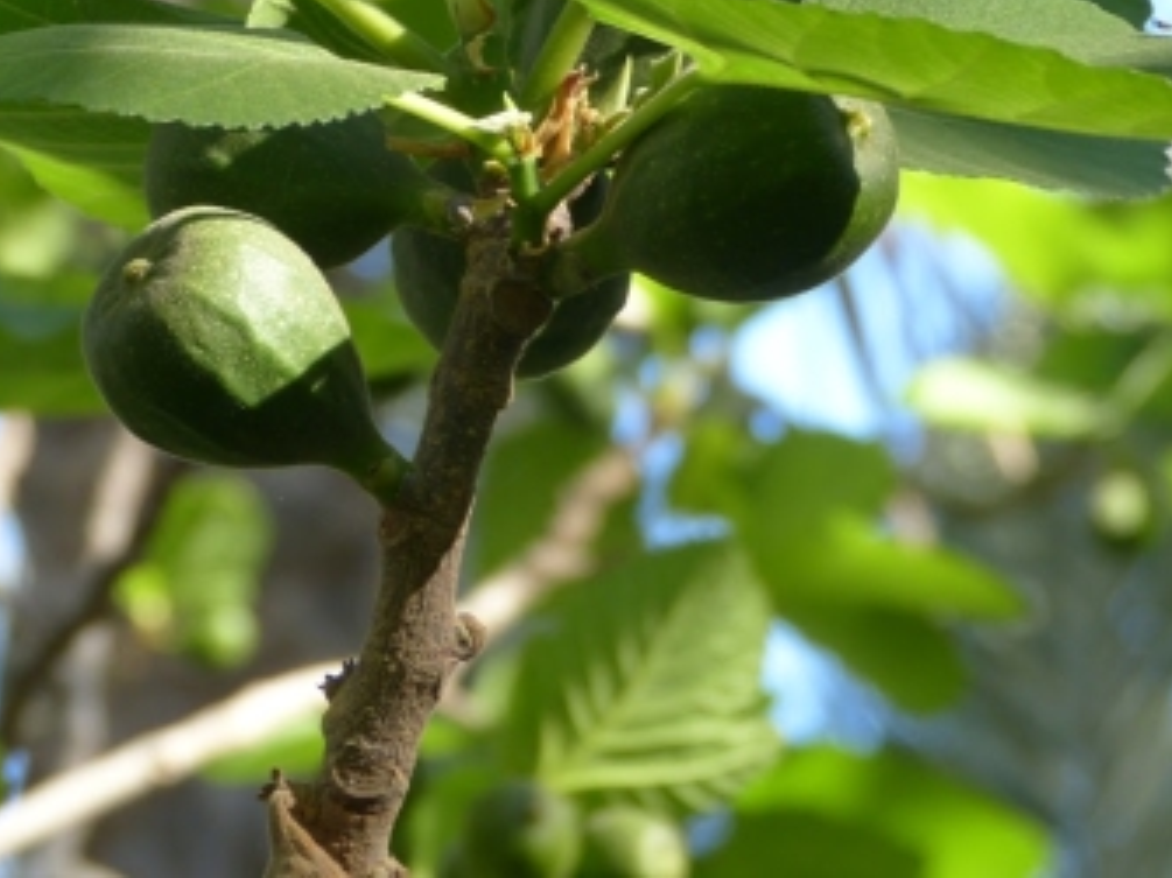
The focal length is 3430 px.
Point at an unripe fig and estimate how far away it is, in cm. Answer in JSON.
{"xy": [232, 351], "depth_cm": 44.9}
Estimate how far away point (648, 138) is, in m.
0.456
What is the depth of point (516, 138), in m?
0.468
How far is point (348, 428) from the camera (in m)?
0.466
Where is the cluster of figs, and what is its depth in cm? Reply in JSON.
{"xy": [344, 190], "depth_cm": 48.0}
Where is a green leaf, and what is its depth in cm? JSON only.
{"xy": [991, 57], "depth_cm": 40.0}
